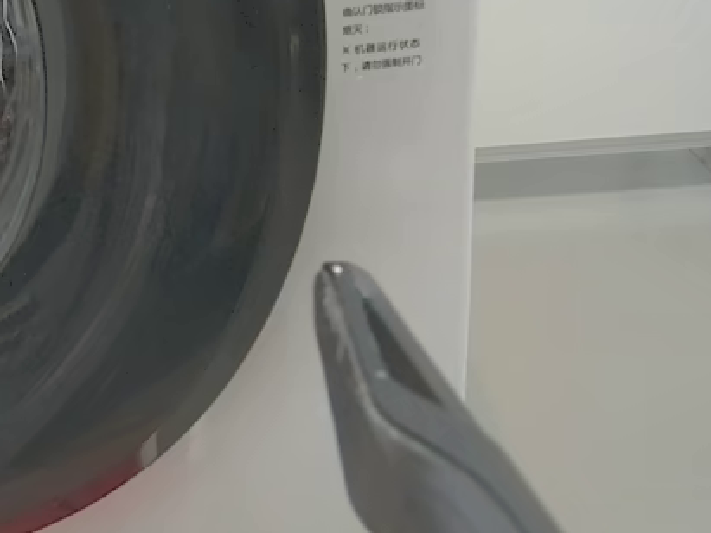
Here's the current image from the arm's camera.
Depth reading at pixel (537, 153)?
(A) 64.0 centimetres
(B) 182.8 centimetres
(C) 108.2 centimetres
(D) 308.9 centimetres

(C) 108.2 centimetres

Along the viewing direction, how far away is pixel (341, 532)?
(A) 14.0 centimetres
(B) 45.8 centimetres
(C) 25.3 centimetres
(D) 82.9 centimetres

(B) 45.8 centimetres

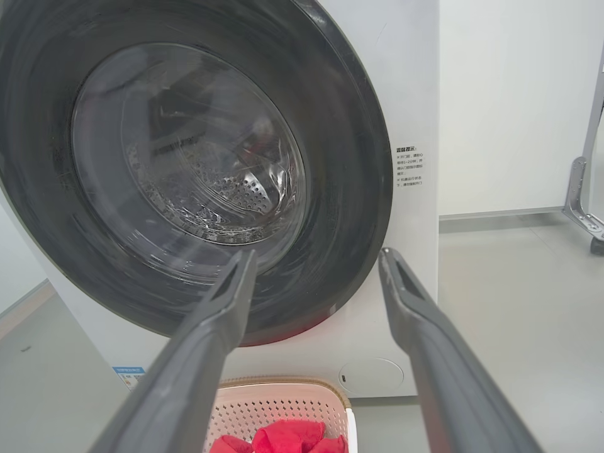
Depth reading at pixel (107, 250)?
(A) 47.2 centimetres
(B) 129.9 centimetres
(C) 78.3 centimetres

(A) 47.2 centimetres

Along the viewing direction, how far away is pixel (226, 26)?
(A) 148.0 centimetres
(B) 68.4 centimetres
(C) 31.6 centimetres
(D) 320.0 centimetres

(C) 31.6 centimetres

